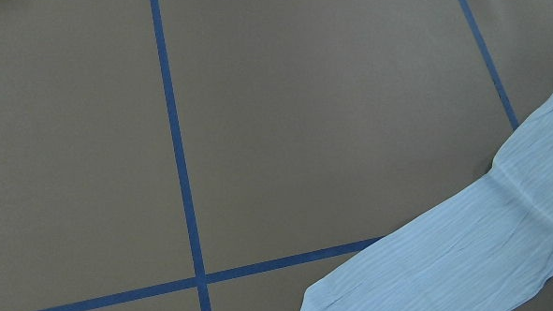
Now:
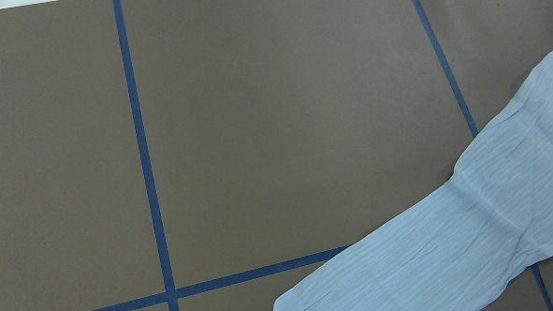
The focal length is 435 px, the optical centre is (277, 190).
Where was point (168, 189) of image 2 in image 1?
[200, 173]
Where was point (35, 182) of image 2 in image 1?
[66, 161]
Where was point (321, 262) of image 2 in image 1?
[353, 253]
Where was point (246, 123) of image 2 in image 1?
[279, 108]
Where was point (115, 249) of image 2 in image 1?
[145, 232]
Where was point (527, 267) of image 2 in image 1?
out of view
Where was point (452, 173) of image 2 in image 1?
[491, 166]
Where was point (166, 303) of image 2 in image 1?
[195, 288]
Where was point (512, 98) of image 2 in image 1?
out of view
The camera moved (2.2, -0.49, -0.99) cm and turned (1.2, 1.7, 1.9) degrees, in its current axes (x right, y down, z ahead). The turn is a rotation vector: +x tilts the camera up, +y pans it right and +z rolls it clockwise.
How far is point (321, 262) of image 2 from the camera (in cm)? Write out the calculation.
Same point in image 1: (353, 253)
Lens distortion: small
Without the rotation = (353, 253) rotated by (-1.2, -1.7, -1.9) degrees = (342, 260)
Shift in x = 342 - 321 = 21 px
Pixels from centre = 342 - 277 = 65 px
Depth = (focal length * move right - pixels from centre * move ahead) / shift = (435 * 2.2 - 65 * (-0.99)) / 21 = (957 - (-64.35)) / 21 = 1021.35 / 21 = 48.6 cm
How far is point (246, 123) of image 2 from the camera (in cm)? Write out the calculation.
Same point in image 1: (279, 108)
Lens distortion: small
Without the rotation = (279, 108) rotated by (-1.2, -1.7, -1.9) degrees = (264, 118)
Shift in x = 264 - 246 = 18 px
Pixels from centre = 264 - 277 = -13 px
Depth = (focal length * move right - pixels from centre * move ahead) / shift = (435 * 2.2 - (-13) * (-0.99)) / 18 = (957 - 12.87) / 18 = 944.13 / 18 = 52.5 cm
